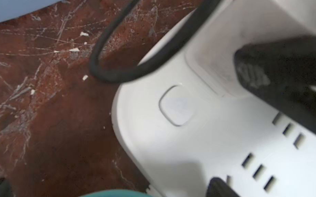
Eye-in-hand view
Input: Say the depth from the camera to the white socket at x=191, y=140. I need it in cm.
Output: 11.3
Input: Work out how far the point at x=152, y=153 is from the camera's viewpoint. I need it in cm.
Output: 10.8
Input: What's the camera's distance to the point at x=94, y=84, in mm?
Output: 132
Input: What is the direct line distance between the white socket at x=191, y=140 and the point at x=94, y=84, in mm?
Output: 60
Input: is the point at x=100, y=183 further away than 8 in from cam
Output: no
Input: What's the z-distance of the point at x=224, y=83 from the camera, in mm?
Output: 107
